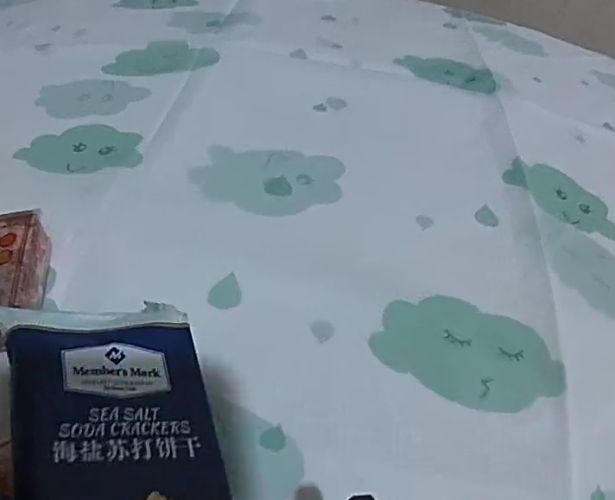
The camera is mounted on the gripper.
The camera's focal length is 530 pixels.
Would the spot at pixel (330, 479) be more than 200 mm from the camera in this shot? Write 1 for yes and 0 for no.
0
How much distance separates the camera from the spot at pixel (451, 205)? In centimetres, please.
Around 23 cm.
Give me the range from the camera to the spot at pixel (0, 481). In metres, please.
The depth is 0.11 m.
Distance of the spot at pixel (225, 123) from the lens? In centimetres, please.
About 25 cm.
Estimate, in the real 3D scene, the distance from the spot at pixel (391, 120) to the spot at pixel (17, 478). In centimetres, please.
It's about 23 cm.
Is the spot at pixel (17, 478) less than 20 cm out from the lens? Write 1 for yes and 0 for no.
1
